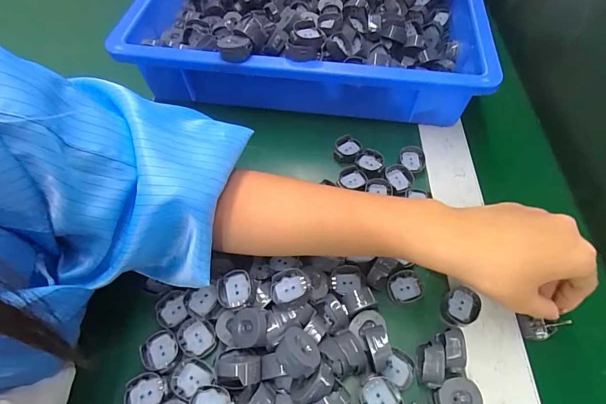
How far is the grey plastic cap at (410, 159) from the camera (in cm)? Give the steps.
Opposite edges: (414, 146), (414, 173)
True size ≈ 2.7 cm
Size in pixels = 173 - 146 = 27 px
Focal length ≈ 360 px
Depth = focal length · true size / size in pixels = 360 · 2.7 / 27 = 36.0 cm
